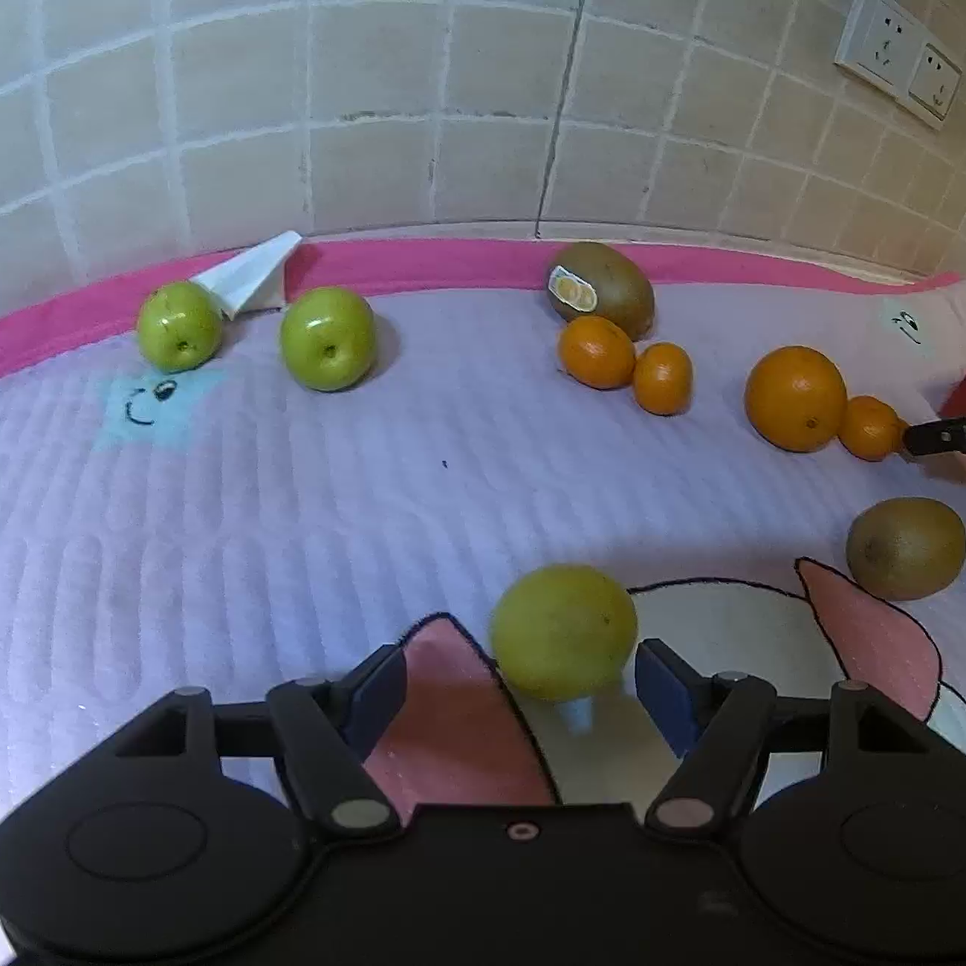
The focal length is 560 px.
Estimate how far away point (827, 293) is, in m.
0.388
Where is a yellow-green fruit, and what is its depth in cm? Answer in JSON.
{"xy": [562, 630], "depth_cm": 15.7}
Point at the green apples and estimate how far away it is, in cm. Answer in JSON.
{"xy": [327, 339], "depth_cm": 22.6}
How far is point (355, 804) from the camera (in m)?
0.060
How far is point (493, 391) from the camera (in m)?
0.262
